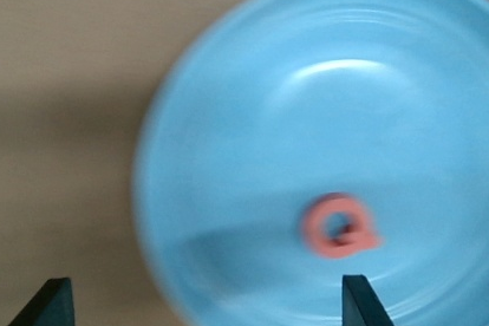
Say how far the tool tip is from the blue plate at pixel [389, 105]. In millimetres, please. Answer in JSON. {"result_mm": 120}
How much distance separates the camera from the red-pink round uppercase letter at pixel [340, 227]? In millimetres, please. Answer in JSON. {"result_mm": 230}
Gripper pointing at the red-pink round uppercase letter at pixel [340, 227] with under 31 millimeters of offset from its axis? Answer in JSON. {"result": false}
